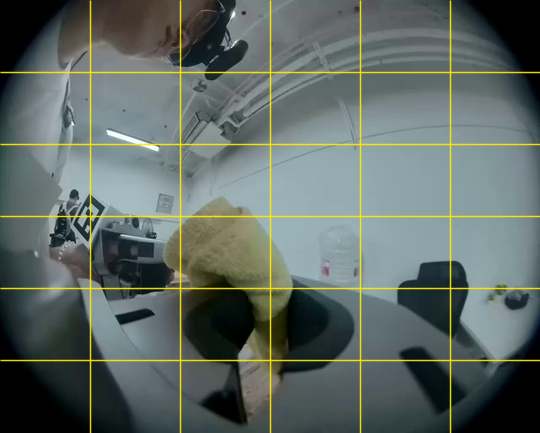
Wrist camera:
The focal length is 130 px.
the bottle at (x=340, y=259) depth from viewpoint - 65.0 centimeters
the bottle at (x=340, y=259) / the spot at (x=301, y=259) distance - 45.7 centimeters
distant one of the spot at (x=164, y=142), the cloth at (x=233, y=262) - The spot at (x=164, y=142)
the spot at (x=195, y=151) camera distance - 212.0 centimeters
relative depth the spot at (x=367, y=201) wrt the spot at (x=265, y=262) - 72.6 centimeters
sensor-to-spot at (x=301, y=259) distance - 106.5 centimeters
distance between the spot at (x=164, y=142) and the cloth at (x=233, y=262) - 359.1 centimeters
